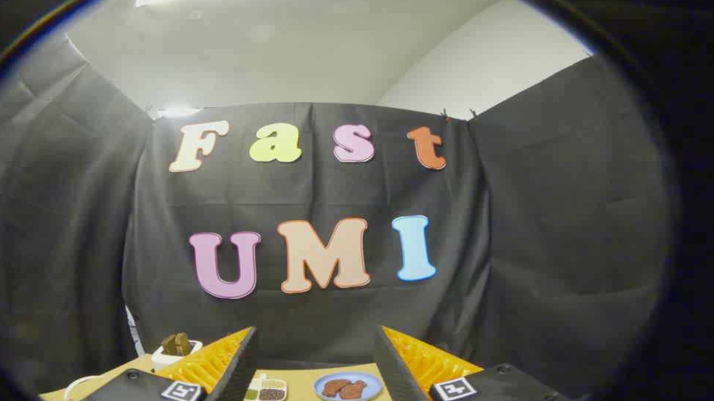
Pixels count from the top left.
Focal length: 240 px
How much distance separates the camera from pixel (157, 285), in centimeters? 69.2 centimeters
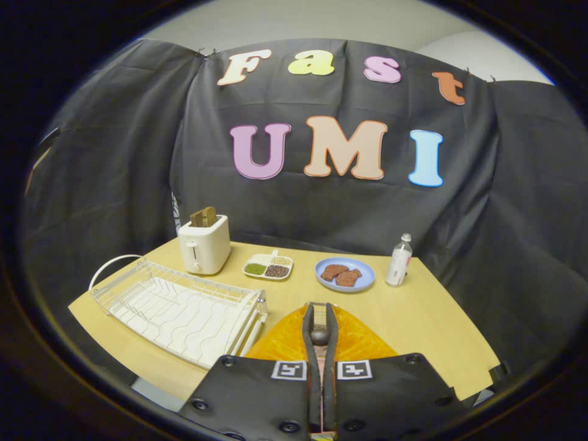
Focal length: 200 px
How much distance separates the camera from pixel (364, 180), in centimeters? 82.9 centimeters
